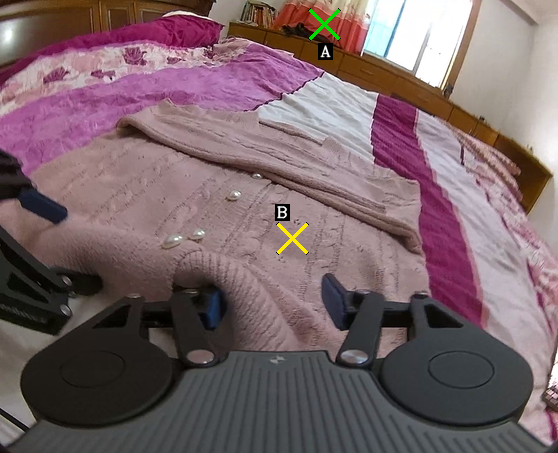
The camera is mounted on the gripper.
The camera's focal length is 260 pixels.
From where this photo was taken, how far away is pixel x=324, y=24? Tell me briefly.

Looks like 203.2cm.

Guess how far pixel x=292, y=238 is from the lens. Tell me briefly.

Approximately 24.1cm.

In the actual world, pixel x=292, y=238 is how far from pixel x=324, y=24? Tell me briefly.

Approximately 266.8cm.

